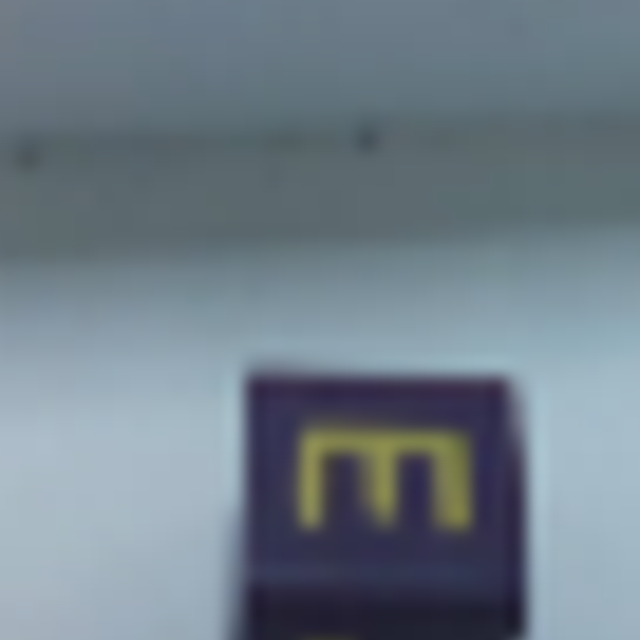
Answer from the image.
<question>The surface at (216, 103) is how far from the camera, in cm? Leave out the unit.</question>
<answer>31.0</answer>
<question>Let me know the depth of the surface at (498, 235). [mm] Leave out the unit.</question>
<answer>308</answer>
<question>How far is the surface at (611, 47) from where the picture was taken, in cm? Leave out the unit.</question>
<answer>31.0</answer>
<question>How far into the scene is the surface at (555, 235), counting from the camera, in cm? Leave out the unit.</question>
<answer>30.9</answer>
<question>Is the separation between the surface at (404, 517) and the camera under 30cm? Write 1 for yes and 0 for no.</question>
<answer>1</answer>
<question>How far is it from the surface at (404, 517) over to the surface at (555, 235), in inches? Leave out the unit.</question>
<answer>3.4</answer>
